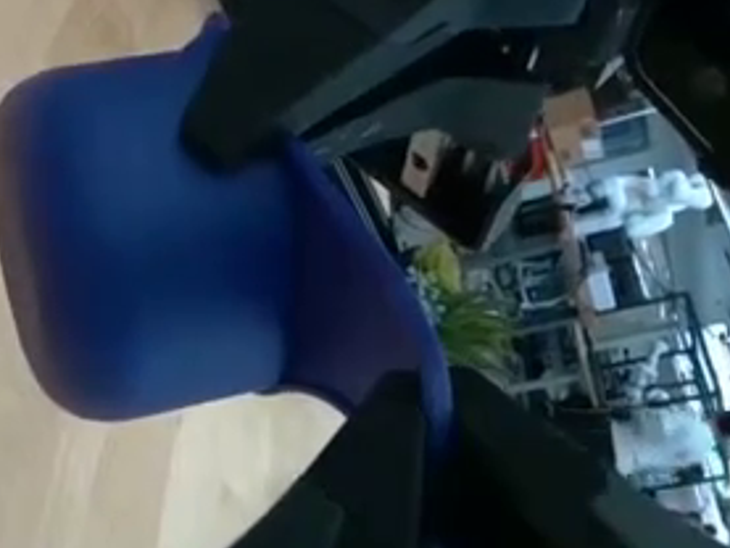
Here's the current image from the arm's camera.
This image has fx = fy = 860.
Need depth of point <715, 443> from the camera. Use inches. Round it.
176 in
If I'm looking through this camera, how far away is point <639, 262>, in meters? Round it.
4.27 m
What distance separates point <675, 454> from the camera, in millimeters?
4492 mm
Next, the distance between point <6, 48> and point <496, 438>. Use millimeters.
299 mm
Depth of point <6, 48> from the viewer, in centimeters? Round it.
32 cm
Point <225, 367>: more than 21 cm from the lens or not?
no
